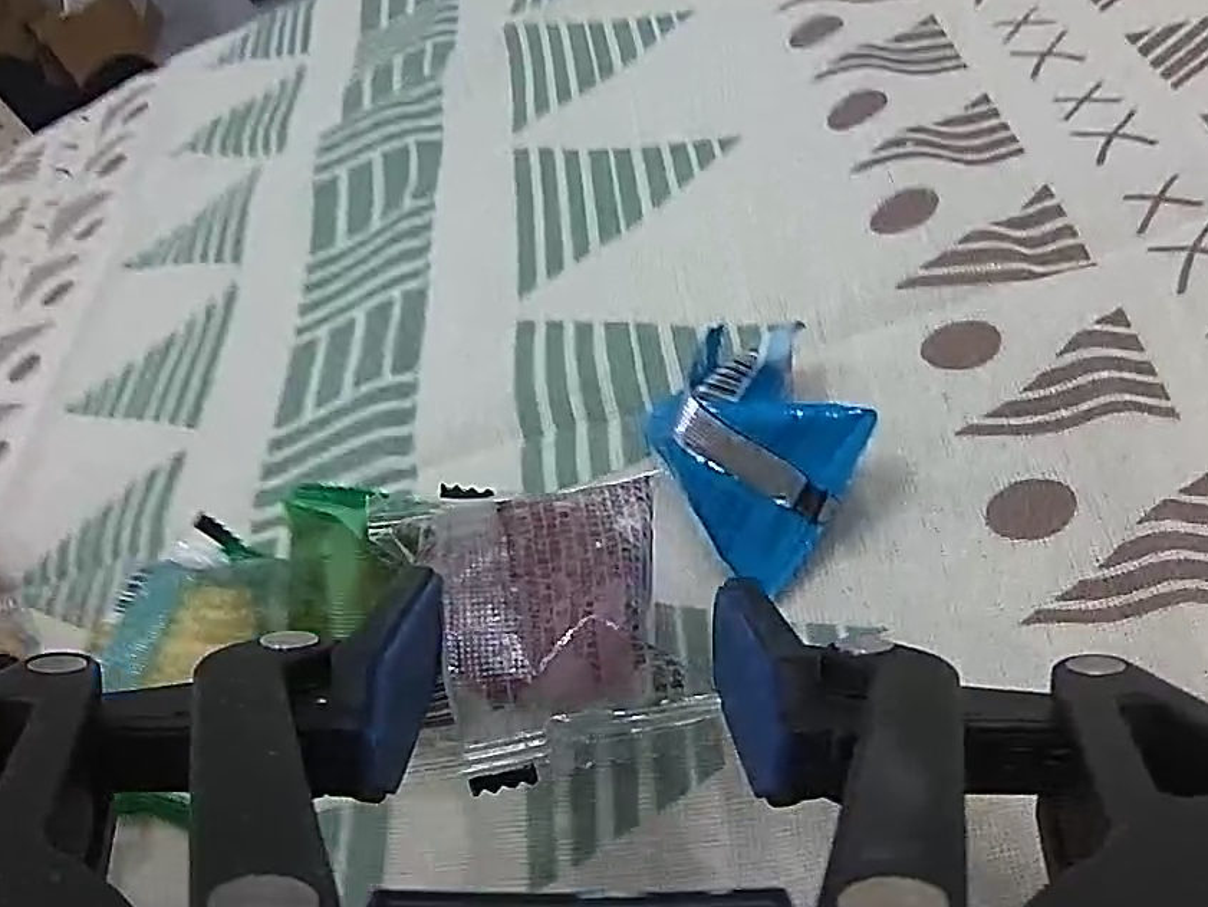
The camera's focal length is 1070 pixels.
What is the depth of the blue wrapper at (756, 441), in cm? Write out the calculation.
Physical size ~ 3.6 cm
Opposite edges: (686, 388), (837, 503)
Apparent size = sqrt((837 - 686)**2 + (503 - 388)**2) = 190 px
Depth = focal length * physical size / apparent size = 1070 * 3.6 / 190 = 20.3 cm
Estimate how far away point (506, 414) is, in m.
0.26
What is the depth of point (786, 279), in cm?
25.2
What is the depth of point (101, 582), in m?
0.28
